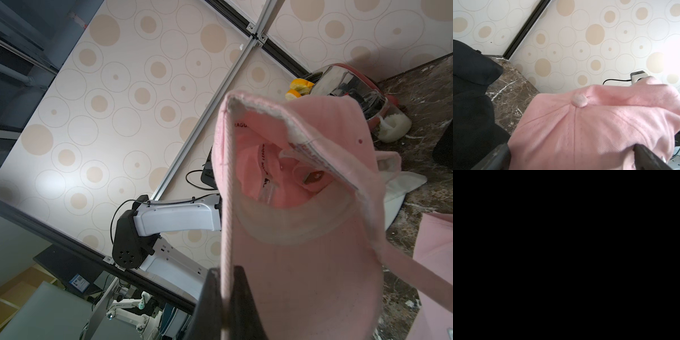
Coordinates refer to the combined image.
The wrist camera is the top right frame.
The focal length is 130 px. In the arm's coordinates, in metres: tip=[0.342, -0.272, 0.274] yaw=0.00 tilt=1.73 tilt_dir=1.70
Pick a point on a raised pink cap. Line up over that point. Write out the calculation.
Raised pink cap: pixel (597, 132)
Spot straight below the gripper: (570, 149)
Error right in the picture ≈ 0.004 m
Error up in the picture ≈ -0.003 m
Picture right, in the arm's axes = (cos(yaw), sin(yaw)) = (cos(0.00), sin(0.00)) = (1.000, 0.000)
Picture up, in the arm's axes = (-sin(yaw), cos(yaw)) = (0.000, 1.000)
Move = error right * picture right + error up * picture up = 0.004 * (1.000, 0.000) + (-0.003) * (0.000, 1.000) = (0.004, -0.003) m
New position = tip + move = (0.342, -0.272) + (0.004, -0.003) = (0.346, -0.275) m
Length of the move = sqrt(0.004^2 + (-0.003)^2) = 0.005 m
Lined up before the move (within 0.02 m)? 0.005 < 0.02, so yes
